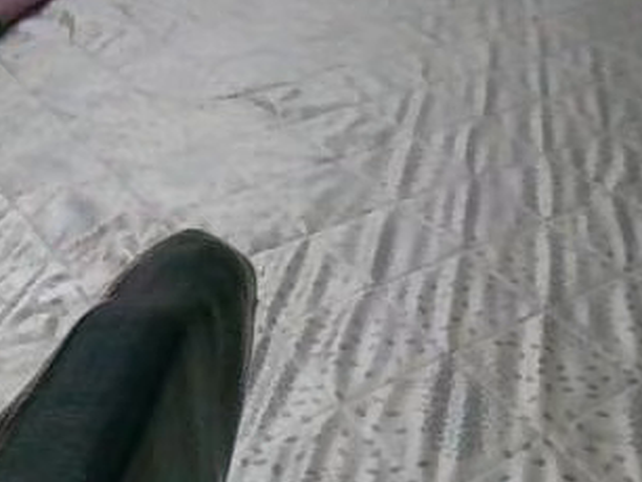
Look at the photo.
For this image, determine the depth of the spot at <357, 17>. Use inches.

45.0 inches

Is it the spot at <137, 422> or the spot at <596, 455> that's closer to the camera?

the spot at <137, 422>

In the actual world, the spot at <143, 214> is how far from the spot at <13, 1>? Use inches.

20.7 inches

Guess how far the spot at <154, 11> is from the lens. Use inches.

45.9 inches

